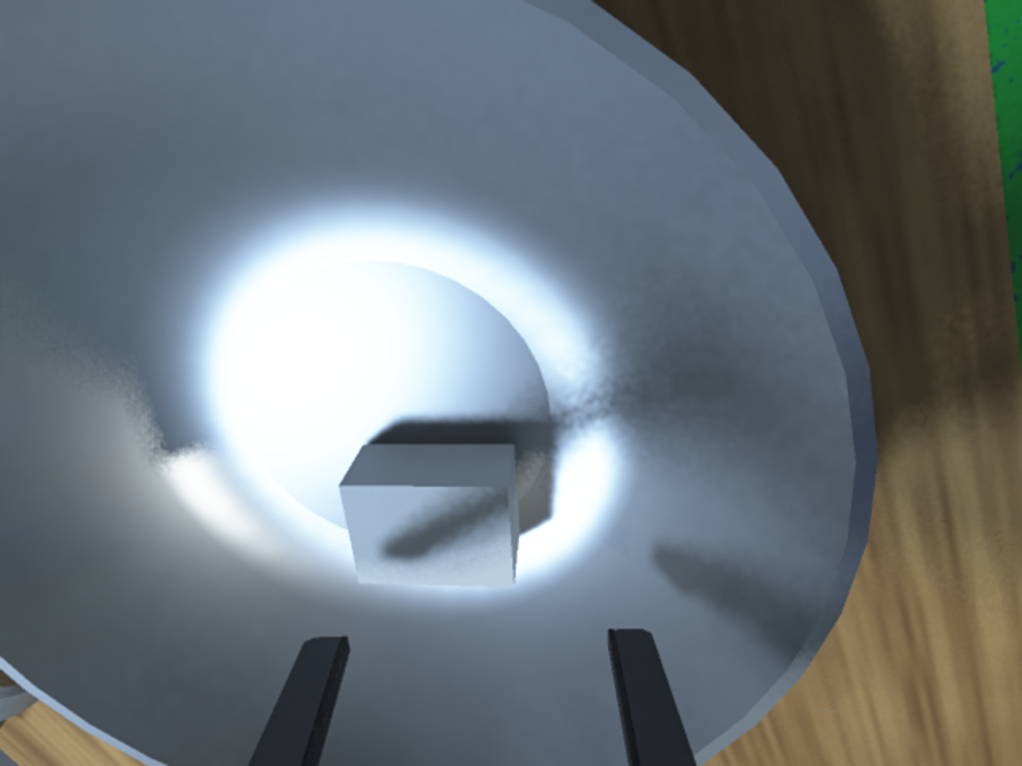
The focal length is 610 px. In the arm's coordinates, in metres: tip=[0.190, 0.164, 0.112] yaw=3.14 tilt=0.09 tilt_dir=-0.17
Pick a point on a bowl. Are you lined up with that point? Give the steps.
Bowl: at (406, 294)
Where the gripper would land: (487, 582)
Gap right in the picture ~ -0.016 m
Gap up in the picture ~ 0.062 m
Picture right, in the arm's axes = (cos(yaw), sin(yaw)) = (cos(3.14), sin(3.14)) = (-1.000, 0.002)
Picture up, in the arm's axes = (-sin(yaw), cos(yaw)) = (-0.002, -1.000)
Move = gap right * picture right + gap up * picture up = -0.016 * (-1.000, 0.002) + 0.062 * (-0.002, -1.000) = (0.016, -0.062) m
Goal = tip + move = (0.190, 0.164) + (0.016, -0.062) = (0.206, 0.102) m
Length of the move = sqrt(0.016**2 + (-0.062)**2) = 0.064 m
Lined up (within 0.02 m)? 0.064 >= 0.02, so no
